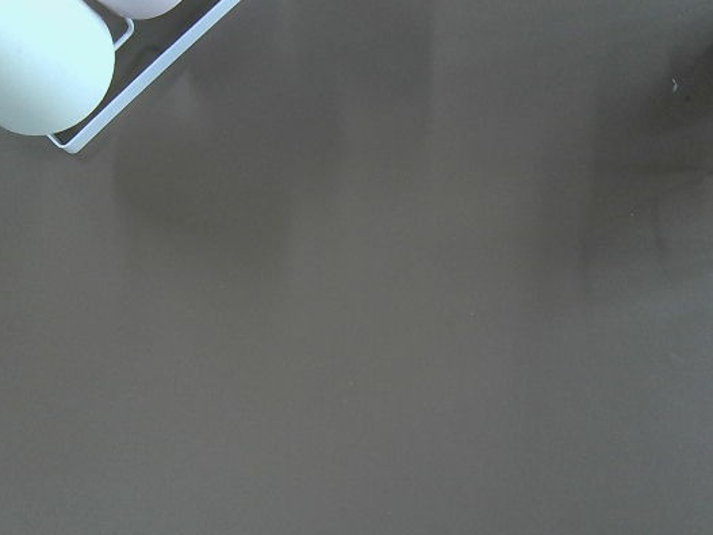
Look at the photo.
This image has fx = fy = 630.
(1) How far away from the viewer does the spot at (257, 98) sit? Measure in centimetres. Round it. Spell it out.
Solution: Forty centimetres
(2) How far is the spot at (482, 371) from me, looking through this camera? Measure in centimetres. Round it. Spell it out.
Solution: Thirty-nine centimetres
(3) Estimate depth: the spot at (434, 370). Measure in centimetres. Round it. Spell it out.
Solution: Thirty-nine centimetres
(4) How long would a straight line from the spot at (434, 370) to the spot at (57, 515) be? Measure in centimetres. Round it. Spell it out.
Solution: Twenty-five centimetres
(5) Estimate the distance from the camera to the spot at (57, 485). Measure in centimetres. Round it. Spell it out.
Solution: Thirty-eight centimetres
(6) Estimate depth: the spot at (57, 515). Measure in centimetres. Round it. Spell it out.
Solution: Thirty-eight centimetres
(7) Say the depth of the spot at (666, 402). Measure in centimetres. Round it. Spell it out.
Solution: Thirty-eight centimetres
